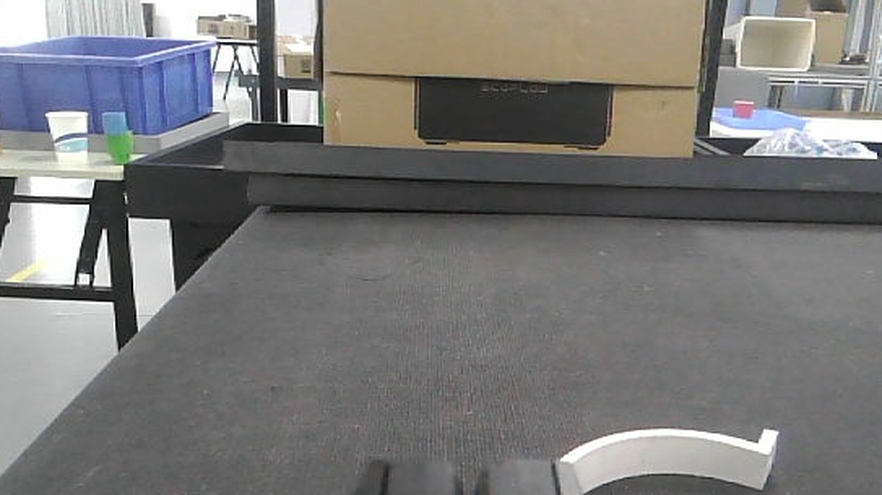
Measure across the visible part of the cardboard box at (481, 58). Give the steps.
Physical size ≈ 44.9 cm
Opposite edges: (324, 52), (698, 68)
Apparent size = √((698 - 324)² + (68 - 52)²) = 374 px
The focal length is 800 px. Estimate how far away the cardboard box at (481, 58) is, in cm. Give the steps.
Depth = focal length × physical size / apparent size = 800 × 44.9 / 374 = 96.0 cm
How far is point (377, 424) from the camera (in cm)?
47.8
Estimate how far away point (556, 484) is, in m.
0.101
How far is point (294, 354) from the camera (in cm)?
57.2
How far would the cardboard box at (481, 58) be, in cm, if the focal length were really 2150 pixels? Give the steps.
Depth = focal length × physical size / apparent size = 2150 × 44.9 / 374 = 258.1 cm
